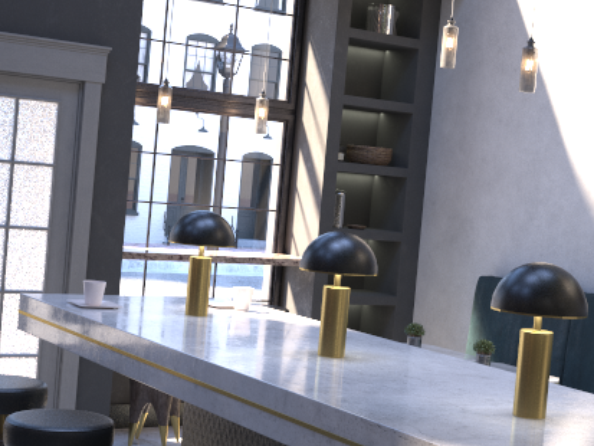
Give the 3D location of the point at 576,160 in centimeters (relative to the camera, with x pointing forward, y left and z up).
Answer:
(723, -160, 36)

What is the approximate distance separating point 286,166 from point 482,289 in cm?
159

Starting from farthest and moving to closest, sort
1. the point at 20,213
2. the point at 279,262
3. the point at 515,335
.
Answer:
the point at 279,262 → the point at 515,335 → the point at 20,213

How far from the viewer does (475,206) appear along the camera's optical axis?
7998 mm

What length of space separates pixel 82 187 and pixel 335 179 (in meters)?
1.87

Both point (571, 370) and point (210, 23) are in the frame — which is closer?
point (571, 370)

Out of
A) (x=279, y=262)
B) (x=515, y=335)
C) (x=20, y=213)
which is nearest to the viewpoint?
(x=20, y=213)

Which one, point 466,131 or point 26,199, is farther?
point 466,131

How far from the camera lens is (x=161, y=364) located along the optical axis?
4229 mm

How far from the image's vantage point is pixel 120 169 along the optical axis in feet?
22.9

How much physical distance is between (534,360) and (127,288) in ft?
15.8

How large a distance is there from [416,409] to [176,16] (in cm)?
497

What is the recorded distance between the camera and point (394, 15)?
8.38 meters

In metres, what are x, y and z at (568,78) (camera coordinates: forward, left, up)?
(7.32, -1.58, 0.84)

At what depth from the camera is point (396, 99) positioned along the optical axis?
8551mm

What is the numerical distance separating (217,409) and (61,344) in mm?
1298

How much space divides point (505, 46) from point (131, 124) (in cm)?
240

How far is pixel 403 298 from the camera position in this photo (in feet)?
27.7

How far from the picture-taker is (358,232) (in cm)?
823

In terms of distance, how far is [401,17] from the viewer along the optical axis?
8.55m

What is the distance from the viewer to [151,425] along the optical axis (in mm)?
8010

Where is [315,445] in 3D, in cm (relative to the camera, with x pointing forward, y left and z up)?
(340, -5, -59)
